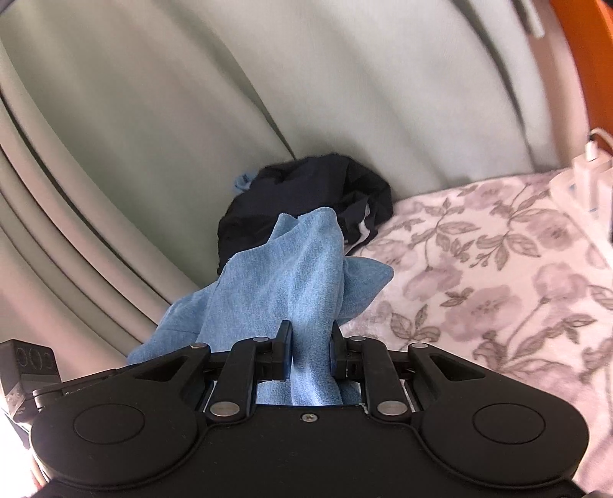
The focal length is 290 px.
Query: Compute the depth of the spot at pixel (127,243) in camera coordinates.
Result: Roughly 41.7 cm.
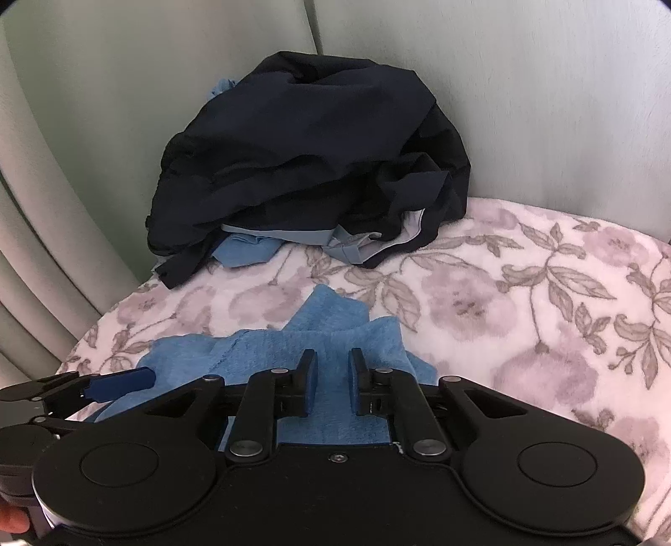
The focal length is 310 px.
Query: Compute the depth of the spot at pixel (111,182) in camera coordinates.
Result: Roughly 30.9 cm.
